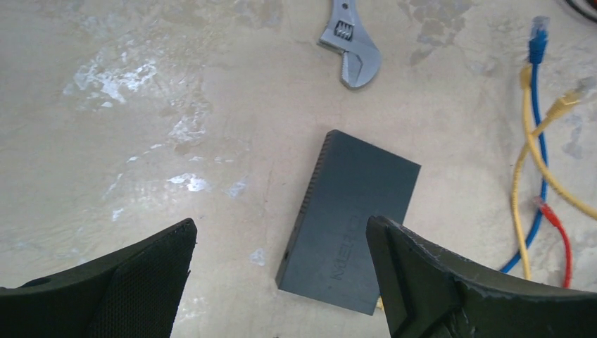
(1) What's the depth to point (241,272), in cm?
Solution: 29.2 centimetres
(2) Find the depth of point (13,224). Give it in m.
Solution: 0.252 metres
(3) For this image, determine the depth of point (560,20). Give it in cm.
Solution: 38.4 centimetres
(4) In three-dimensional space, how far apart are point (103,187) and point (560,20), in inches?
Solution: 22.1 inches
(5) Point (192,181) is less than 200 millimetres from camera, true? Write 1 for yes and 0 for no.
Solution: 0
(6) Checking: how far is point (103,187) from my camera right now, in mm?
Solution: 267 millimetres
